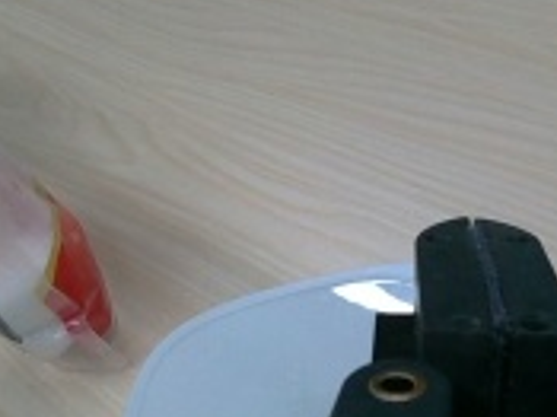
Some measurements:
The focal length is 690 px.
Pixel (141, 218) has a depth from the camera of 0.376m.
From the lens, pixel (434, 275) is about 0.090m away.
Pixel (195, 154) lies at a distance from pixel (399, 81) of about 0.123m.
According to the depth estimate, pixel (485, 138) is 0.345m from the camera.
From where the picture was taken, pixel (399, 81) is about 0.399m away.
